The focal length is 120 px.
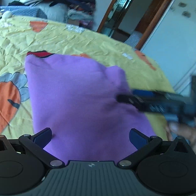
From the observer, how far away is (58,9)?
126.3 cm

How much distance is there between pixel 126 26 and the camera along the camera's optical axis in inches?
127.42

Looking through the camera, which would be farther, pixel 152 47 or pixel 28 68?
pixel 152 47

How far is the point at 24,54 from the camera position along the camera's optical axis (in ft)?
0.778

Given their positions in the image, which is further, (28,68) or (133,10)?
(133,10)

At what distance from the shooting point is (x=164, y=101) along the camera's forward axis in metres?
0.168

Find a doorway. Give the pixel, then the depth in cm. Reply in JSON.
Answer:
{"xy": [118, 16], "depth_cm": 303.6}

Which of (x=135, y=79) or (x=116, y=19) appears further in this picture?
(x=116, y=19)

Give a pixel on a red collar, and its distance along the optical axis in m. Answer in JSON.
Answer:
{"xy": [37, 53], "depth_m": 0.252}

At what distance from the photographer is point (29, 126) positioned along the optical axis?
0.523 feet

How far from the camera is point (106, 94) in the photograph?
0.797 feet

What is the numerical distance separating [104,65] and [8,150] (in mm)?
324

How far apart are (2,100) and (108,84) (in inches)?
8.92

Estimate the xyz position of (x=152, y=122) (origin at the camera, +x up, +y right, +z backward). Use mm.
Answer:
(-62, 139, -270)

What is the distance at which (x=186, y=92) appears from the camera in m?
0.676

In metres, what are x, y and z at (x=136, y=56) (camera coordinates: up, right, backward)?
(0.203, 0.192, -0.530)

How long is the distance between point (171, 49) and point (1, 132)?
47.36 inches

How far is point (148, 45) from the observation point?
1.189 meters

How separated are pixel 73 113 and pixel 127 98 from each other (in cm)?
9.8

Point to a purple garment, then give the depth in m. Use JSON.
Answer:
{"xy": [80, 99], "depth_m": 0.202}
